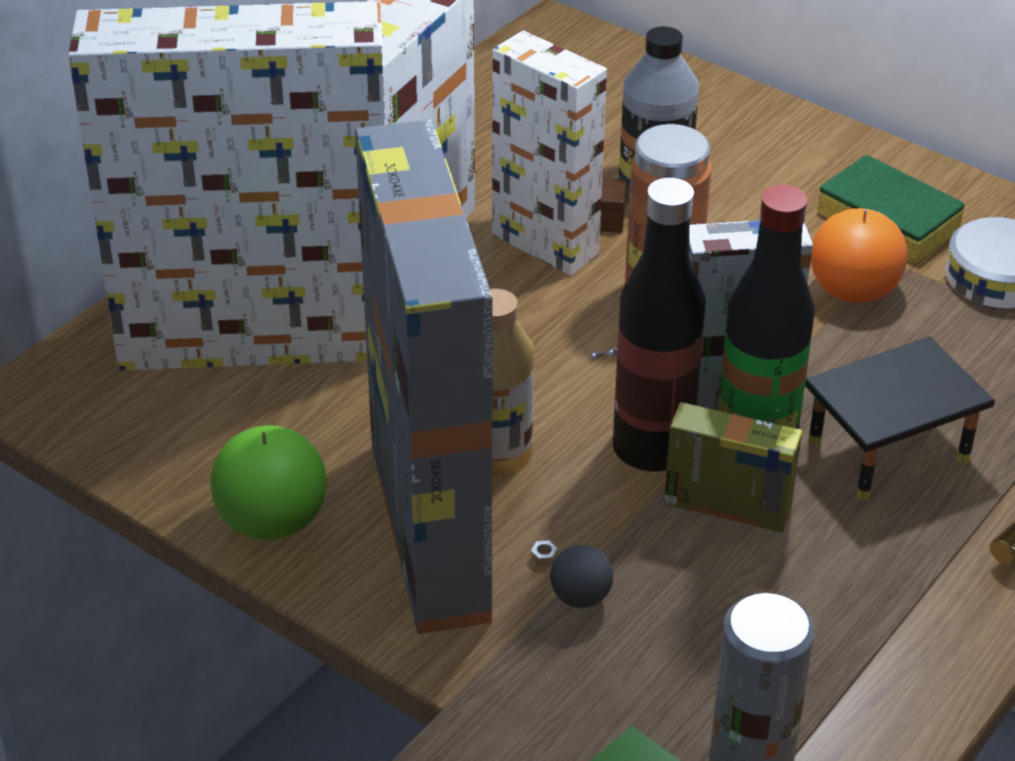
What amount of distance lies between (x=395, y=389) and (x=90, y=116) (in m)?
0.315

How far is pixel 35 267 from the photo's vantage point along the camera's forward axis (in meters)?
1.551

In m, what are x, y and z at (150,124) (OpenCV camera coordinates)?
(-0.251, -0.180, 1.417)

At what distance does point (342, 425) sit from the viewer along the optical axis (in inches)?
59.79

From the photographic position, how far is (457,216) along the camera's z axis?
48.87 inches

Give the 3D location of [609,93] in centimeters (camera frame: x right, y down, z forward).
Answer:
(9.4, -26.4, 186.1)

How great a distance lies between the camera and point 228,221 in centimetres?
147.7

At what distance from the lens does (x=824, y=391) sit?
1454 mm

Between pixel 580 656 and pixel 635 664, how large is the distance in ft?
0.122

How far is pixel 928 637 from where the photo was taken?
136.2cm

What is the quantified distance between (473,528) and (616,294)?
1.270 feet

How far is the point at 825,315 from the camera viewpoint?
1.620 m

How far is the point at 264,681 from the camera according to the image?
6.876 ft

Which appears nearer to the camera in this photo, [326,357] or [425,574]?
[425,574]

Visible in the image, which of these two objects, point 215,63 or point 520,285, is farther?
point 520,285

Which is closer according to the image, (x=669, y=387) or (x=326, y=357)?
(x=669, y=387)

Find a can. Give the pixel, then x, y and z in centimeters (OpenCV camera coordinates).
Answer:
(761, 680), at (14.9, 17.6, 118.4)

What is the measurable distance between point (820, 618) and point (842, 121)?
0.612 meters
